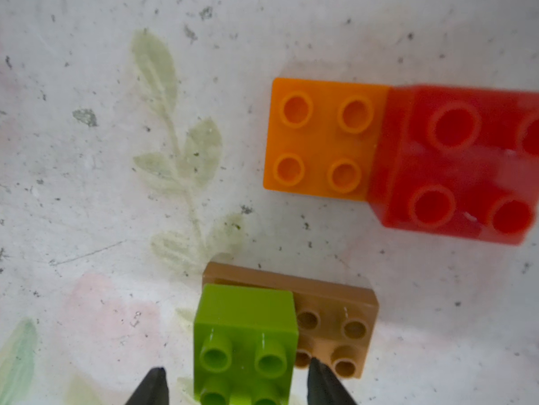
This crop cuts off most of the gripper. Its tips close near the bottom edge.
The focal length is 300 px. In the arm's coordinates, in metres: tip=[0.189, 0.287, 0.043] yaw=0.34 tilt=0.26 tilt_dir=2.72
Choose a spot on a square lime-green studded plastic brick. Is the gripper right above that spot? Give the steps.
Square lime-green studded plastic brick: pixel (244, 339)
Spot straight below the gripper: (237, 383)
Gap right in the picture: about 0.002 m
Gap up in the picture: about 0.016 m
Picture right, in the arm's axes = (cos(yaw), sin(yaw)) = (cos(0.34), sin(0.34)) = (0.943, 0.333)
Picture up, in the arm's axes = (-sin(yaw), cos(yaw)) = (-0.333, 0.943)
Move = gap right * picture right + gap up * picture up = 0.002 * (0.943, 0.333) + 0.016 * (-0.333, 0.943) = (-0.003, 0.016) m
New position = tip + move = (0.189, 0.287) + (-0.003, 0.016) = (0.186, 0.303) m
Distance to move = sqrt((-0.003)^2 + 0.016^2) = 0.016 m
Lined up (within 0.02 m)? 0.016 < 0.02, so yes
